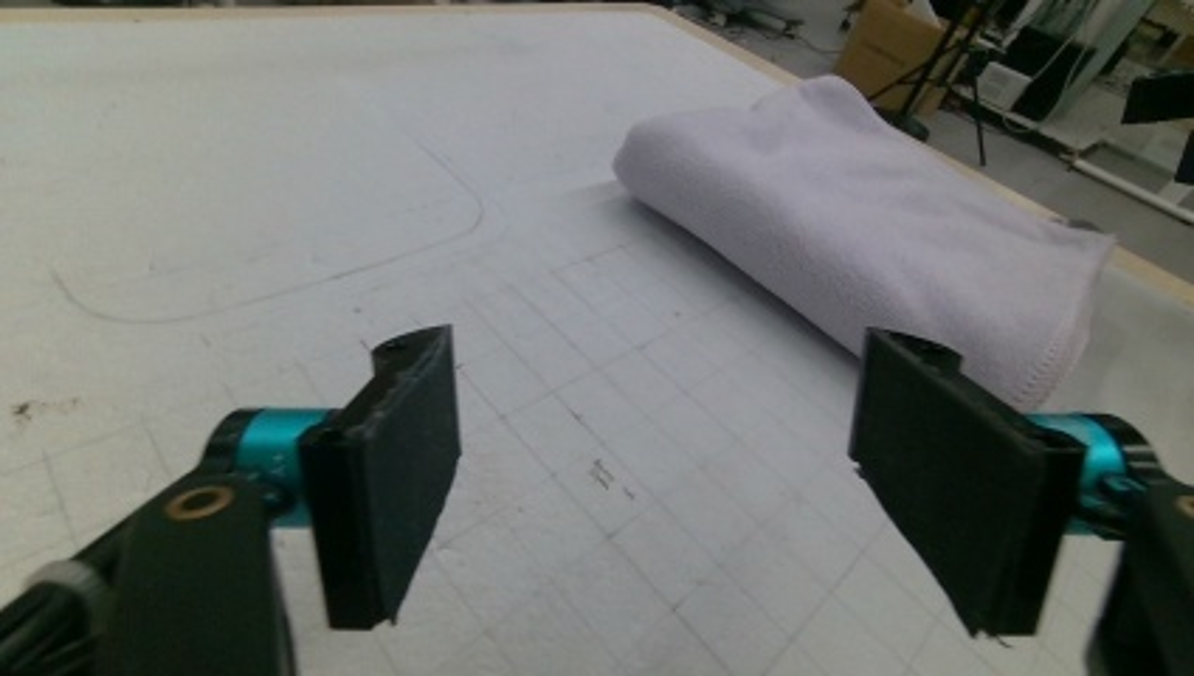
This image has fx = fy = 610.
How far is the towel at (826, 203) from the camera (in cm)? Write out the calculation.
Real size ≈ 18.1 cm
Opposite edges: (676, 115), (1081, 354)
Size in pixels = √((1081 - 676)² + (354 - 115)²) = 470 px
Depth = focal length × real size / size in pixels = 610 × 18.1 / 470 = 23.5 cm
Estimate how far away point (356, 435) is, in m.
0.067
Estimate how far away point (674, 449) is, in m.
0.189
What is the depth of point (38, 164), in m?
0.217
